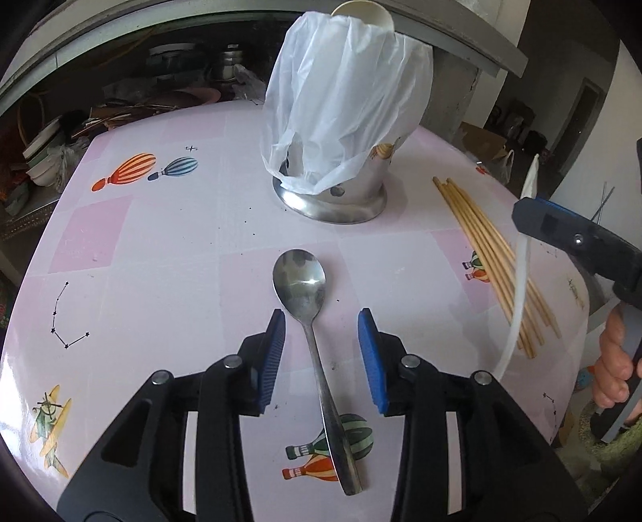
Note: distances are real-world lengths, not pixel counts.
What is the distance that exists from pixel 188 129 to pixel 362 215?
0.285 meters

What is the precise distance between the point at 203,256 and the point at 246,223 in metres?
0.048

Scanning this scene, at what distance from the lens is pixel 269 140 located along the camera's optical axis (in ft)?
0.619

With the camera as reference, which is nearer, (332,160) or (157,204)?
(332,160)

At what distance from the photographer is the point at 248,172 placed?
0.245 meters

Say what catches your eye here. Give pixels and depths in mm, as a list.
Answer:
- steel utensil holder (329,205): 214 mm
- metal spoon (299,287): 166 mm

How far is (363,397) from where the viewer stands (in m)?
0.131

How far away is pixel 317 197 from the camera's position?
0.211m

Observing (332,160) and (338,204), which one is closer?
(332,160)

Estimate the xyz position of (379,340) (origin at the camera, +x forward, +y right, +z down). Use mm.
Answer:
(94, 23, 35)

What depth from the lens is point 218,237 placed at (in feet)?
0.618

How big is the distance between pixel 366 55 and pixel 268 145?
4.44 inches

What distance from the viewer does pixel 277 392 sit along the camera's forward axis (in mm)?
125

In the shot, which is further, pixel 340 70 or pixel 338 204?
pixel 338 204

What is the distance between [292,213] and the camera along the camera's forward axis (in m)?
0.218

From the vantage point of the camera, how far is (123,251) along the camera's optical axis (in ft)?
0.530

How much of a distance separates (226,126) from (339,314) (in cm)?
30.5

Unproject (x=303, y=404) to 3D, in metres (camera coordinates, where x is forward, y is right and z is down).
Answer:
(0.123, -0.011, 0.085)
